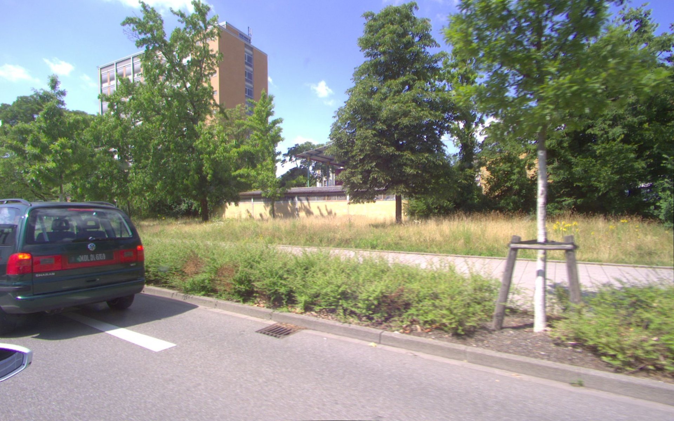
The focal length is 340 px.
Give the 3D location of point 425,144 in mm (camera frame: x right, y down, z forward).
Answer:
(4189, -3292, 16349)

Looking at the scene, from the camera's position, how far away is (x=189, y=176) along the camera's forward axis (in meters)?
22.9

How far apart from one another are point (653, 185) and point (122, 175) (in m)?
31.8

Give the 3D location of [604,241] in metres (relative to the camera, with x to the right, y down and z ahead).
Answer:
(7.18, 0.63, 9.27)

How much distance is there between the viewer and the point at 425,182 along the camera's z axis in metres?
16.7

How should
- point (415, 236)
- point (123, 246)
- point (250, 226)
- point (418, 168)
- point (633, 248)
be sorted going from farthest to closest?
point (250, 226)
point (418, 168)
point (415, 236)
point (633, 248)
point (123, 246)

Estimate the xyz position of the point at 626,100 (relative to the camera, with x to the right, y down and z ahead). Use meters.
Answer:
(2.98, -1.16, 3.55)

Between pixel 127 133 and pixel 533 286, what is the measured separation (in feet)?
76.5

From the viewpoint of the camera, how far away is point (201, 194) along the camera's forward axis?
79.0 ft

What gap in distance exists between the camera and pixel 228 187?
24.9m

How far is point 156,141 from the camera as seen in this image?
25.9 meters

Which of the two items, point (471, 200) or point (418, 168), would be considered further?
point (471, 200)

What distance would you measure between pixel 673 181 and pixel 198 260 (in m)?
19.3

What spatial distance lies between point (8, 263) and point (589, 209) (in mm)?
23089

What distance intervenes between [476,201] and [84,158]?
68.4ft

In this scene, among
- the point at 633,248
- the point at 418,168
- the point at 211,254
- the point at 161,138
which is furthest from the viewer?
the point at 161,138

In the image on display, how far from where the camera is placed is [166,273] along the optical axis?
7103 mm

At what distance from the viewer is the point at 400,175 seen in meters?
15.8

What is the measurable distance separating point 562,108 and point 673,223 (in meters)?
15.7

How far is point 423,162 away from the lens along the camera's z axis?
1517 centimetres

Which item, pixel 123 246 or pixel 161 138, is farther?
pixel 161 138

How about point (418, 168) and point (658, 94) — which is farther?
point (418, 168)

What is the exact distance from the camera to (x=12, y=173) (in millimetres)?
30433
